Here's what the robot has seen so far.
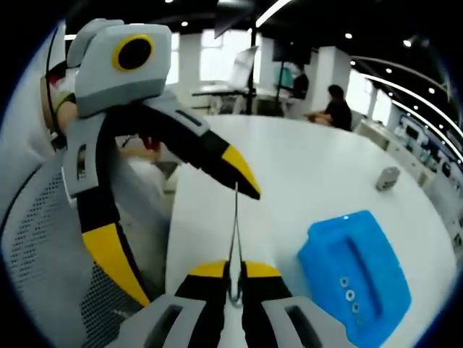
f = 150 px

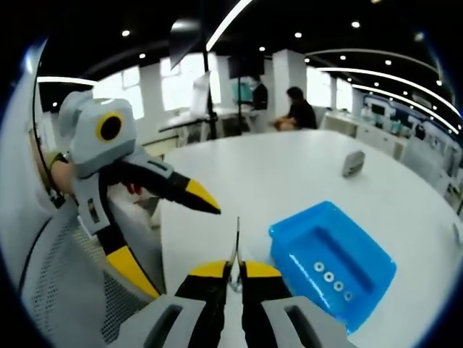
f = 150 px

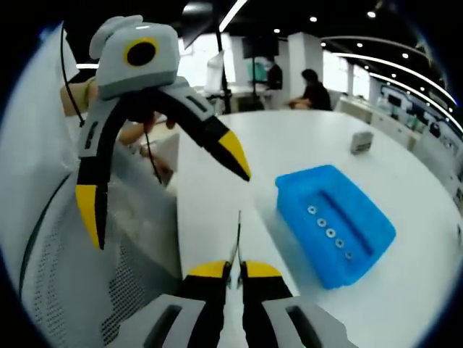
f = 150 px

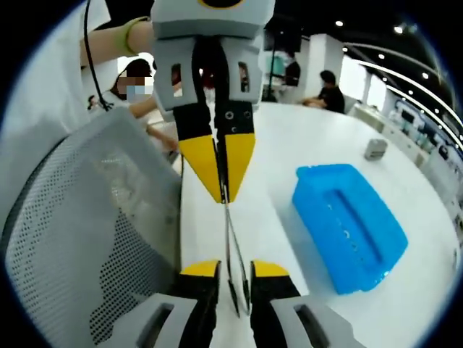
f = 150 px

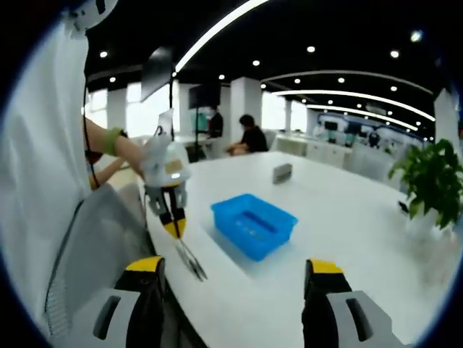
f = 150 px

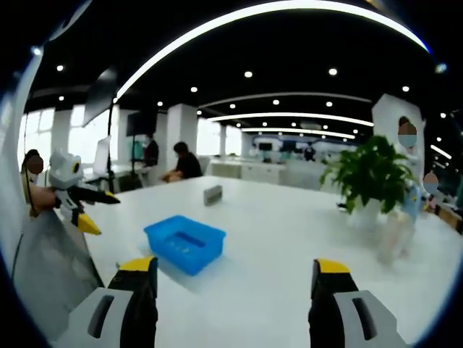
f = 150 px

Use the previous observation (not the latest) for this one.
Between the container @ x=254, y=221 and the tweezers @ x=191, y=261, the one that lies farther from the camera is the container.
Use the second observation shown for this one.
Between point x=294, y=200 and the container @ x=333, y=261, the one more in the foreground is the container @ x=333, y=261.
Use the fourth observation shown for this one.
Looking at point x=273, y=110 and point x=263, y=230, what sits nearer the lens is point x=263, y=230.
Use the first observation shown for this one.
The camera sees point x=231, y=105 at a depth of 1.965 m.
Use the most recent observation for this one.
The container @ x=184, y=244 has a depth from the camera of 0.353 m.
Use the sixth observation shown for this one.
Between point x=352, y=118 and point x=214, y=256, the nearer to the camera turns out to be point x=214, y=256.
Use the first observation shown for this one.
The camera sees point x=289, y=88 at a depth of 1.462 m.
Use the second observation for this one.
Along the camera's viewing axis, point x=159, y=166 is 0.156 m out.
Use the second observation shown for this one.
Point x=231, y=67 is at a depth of 1.545 m.
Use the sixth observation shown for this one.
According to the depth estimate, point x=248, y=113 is 4.489 m from the camera.
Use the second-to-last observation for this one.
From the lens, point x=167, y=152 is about 0.209 m away.
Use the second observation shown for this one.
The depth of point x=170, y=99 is 3.213 m.
